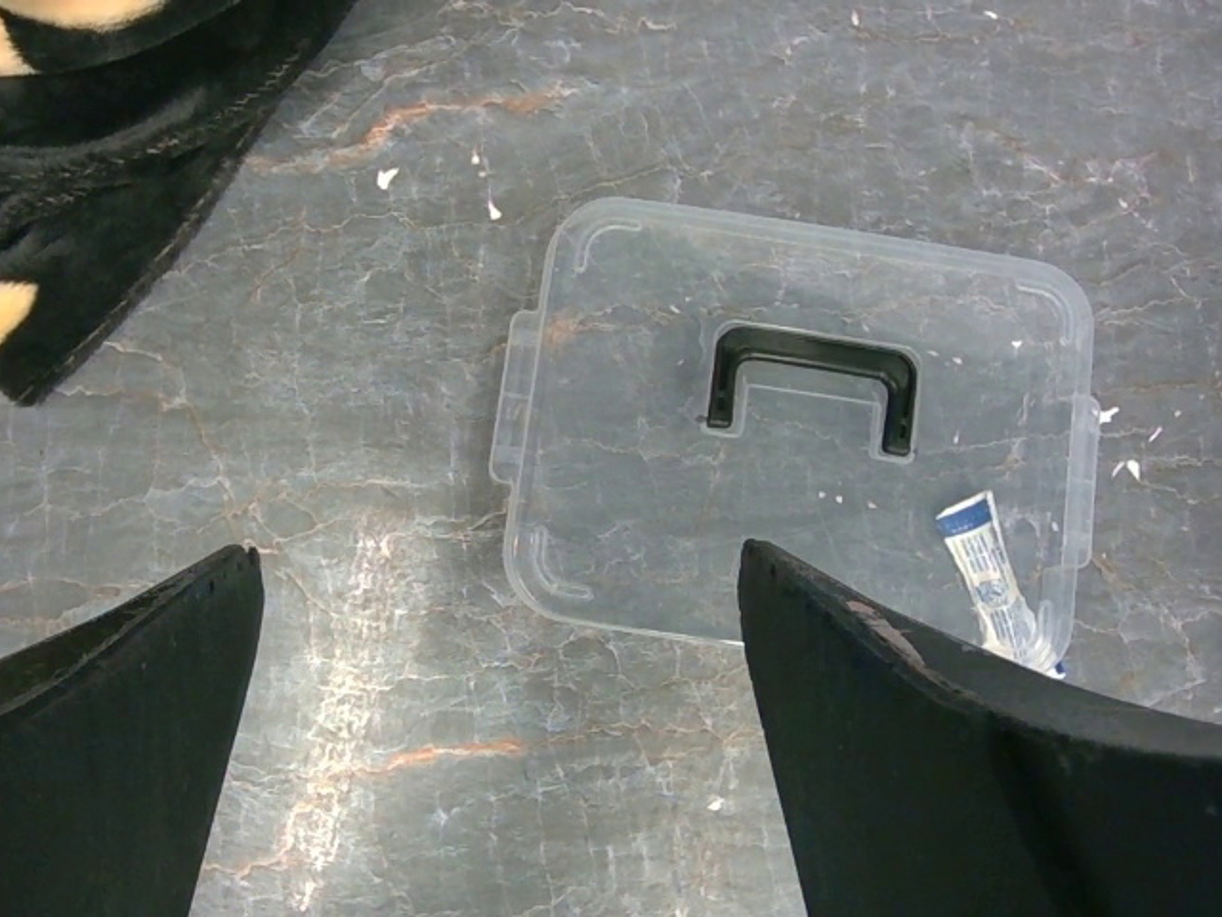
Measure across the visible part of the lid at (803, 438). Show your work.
Real span ≈ 24.7 cm
Edge pixels: (501, 397), (1093, 478)
Span in the image = √((1093 − 501)² + (478 − 397)²) = 598 px
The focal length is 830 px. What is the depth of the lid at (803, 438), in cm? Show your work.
Depth = focal length × real span / span in the image = 830 × 24.7 / 598 = 34.3 cm
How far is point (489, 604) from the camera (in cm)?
33.2
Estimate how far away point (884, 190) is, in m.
0.35
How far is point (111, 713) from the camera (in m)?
0.09
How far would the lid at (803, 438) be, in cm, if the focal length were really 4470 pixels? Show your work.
Depth = focal length × real span / span in the image = 4470 × 24.7 / 598 = 184.6 cm
